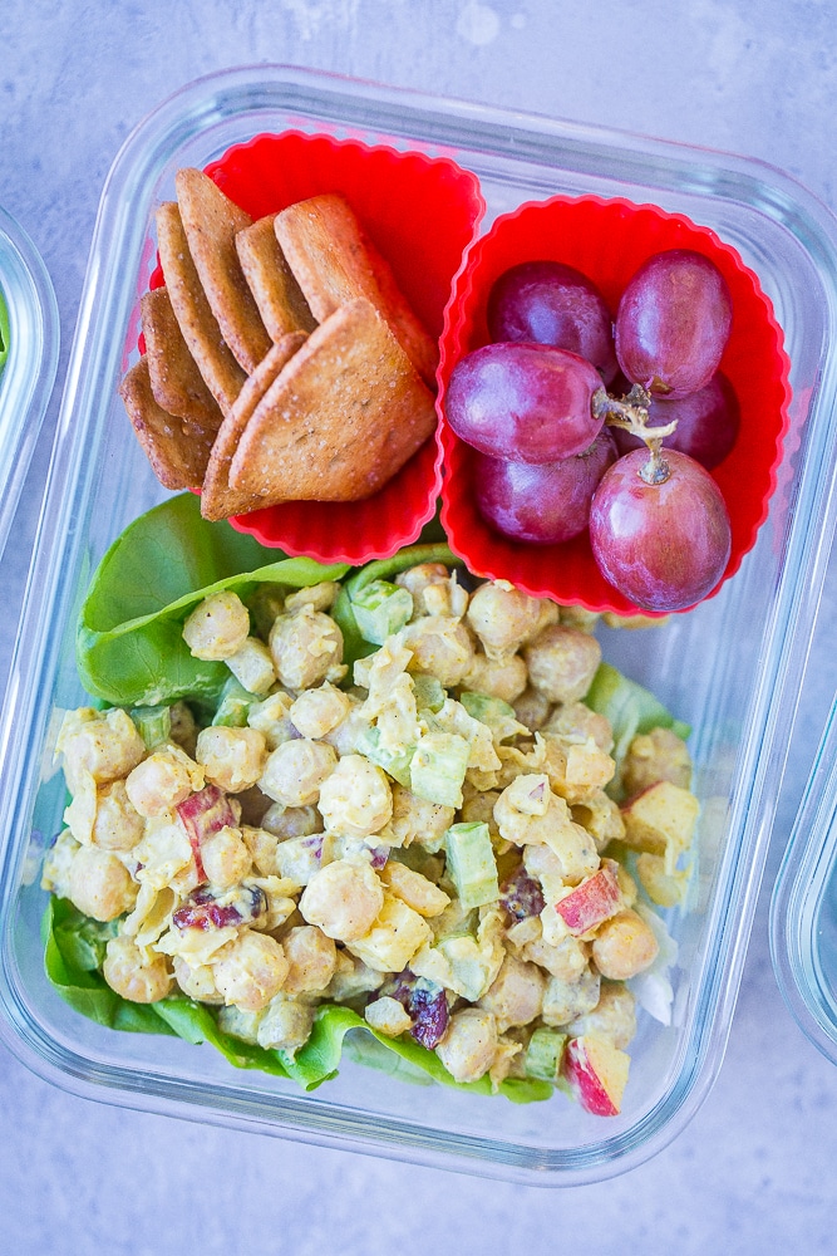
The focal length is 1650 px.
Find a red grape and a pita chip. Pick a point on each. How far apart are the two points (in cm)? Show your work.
Red grape: at (660, 531), depth ≈ 25.9 cm
Pita chip: at (195, 309), depth ≈ 26.2 cm
Offset in the image plane ≈ 8.2 cm
Depth offset = 26.2 - 25.9 = 0.3 cm
Total distance = sqrt(offset in the image plane^2 + depth offset^2) = sqrt(8.2^2 + 0.3^2) = 8.2 cm
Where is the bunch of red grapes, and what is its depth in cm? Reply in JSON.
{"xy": [599, 432], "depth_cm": 26.7}
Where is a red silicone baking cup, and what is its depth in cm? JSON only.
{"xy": [423, 270], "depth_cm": 29.3}
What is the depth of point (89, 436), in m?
0.29
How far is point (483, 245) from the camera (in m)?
0.28
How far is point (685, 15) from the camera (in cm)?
31.8
